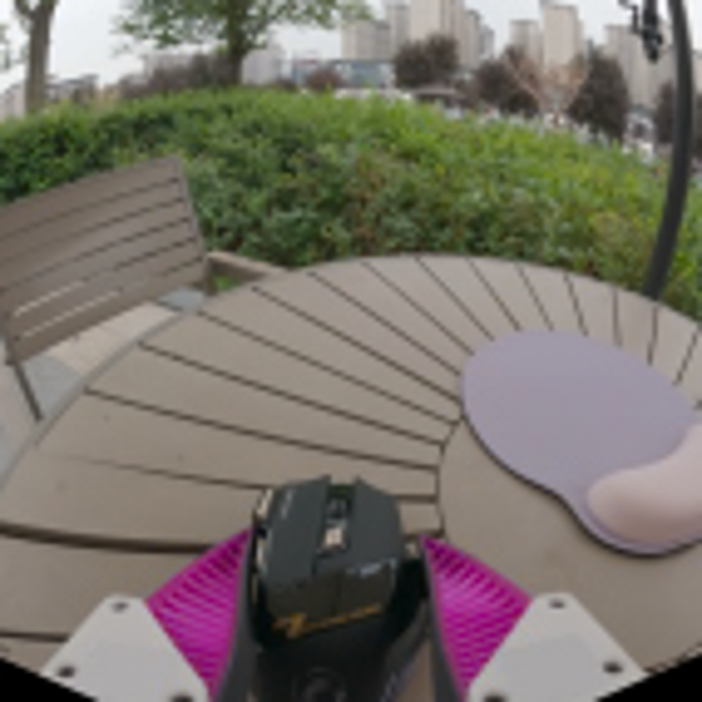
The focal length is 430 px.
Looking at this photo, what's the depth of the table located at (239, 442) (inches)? Along the camera's viewing axis, the table located at (239, 442) is 10.5 inches out.
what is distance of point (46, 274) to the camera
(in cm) The depth of point (46, 274) is 65.3 centimetres.
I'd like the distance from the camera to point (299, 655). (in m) Seen from the camera, point (299, 655) lies at a depth of 0.101 metres.
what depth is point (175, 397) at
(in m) From the lens, point (175, 397) is about 0.301 metres away.
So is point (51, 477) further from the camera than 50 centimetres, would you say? No.
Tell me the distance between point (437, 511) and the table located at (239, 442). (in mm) The actual distance between point (437, 511) and the table located at (239, 442) is close to 130 millimetres.
